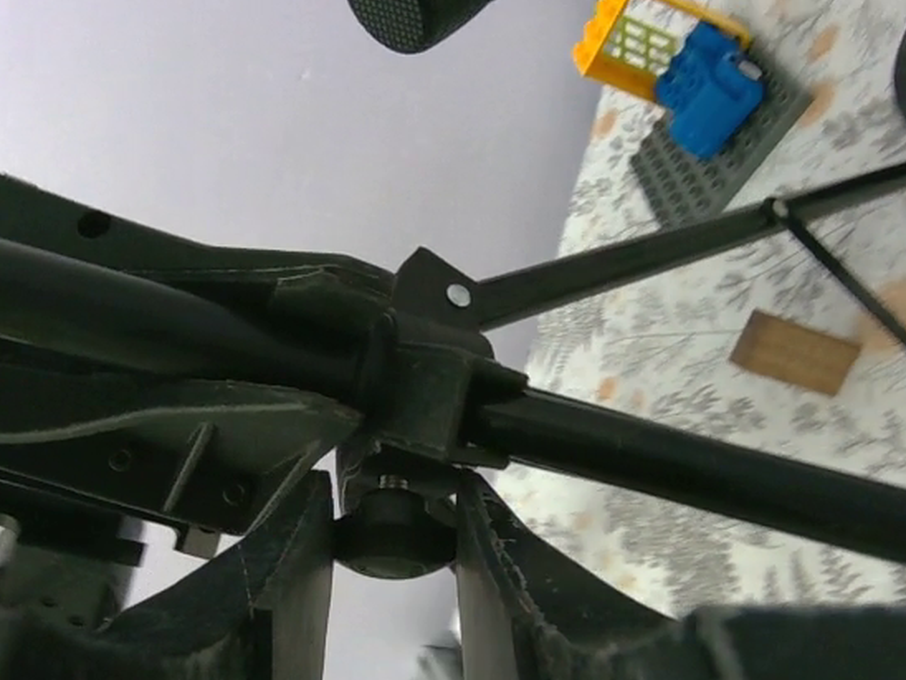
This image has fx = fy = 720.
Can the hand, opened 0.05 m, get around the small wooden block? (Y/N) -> Y
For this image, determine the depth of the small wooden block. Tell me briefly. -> 0.347 m or so.
